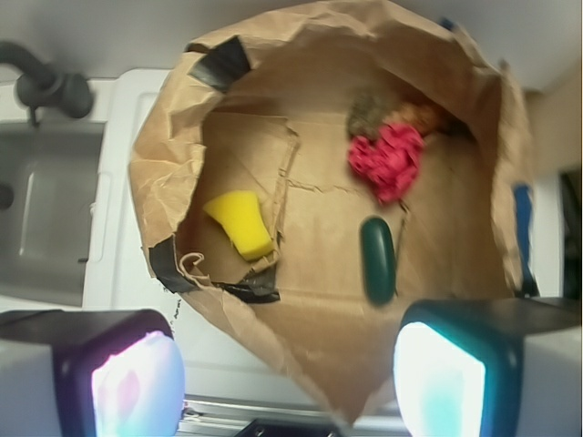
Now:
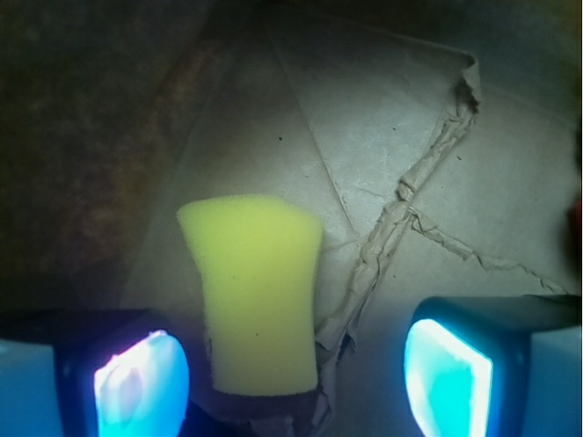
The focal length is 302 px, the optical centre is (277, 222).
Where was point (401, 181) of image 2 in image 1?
[279, 169]
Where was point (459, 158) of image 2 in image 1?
[300, 154]
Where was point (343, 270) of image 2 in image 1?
[269, 209]
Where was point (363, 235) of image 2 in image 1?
[272, 193]
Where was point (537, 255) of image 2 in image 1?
[340, 180]
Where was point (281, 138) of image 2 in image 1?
[228, 167]
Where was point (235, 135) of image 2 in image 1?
[209, 170]
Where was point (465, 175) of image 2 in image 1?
[303, 159]
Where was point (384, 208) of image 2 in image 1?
[277, 181]
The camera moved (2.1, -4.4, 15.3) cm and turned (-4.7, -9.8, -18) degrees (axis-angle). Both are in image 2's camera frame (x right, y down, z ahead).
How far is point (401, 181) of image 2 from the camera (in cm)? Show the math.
In image 1: (279, 169)
Lens distortion: small
Without the rotation = (279, 169) rotated by (4.7, 9.8, 18) degrees = (352, 154)
Shift in x = 352 − 401 = -49 px
Pixels from centre = 352 − 277 = 75 px
Depth = (focal length × move right − pixels from centre × move ahead) ÷ shift = (302 × 2.1 − 75 × 15.3) ÷ (-49) = (634.2 − 1147.5) ÷ (-49) = -513.3 ÷ (-49) = 10.5 cm
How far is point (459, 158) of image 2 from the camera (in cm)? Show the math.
In image 1: (300, 154)
Lens distortion: too large to triangulate
Depth by eye ≈ 10.5 cm
